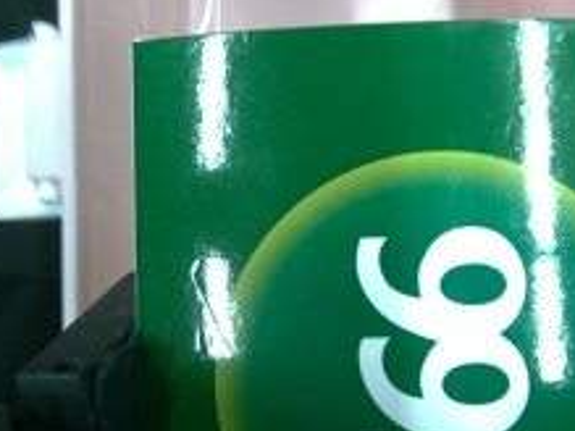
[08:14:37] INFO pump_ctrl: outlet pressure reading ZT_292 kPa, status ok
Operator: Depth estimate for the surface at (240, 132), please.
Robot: About 0.070 m.
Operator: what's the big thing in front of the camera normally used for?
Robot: packaging or holding something
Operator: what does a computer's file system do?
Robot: it organizes how files are stored and found on a drive.
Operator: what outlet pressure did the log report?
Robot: ZT_292 kPa
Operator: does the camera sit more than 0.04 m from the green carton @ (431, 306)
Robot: Yes.
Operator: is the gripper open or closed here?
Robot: can't tell from this view
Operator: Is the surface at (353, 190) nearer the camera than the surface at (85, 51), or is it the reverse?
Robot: The surface at (353, 190).
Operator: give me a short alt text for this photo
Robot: a close-up of a shiny green container with big white digits turned sideways on it.
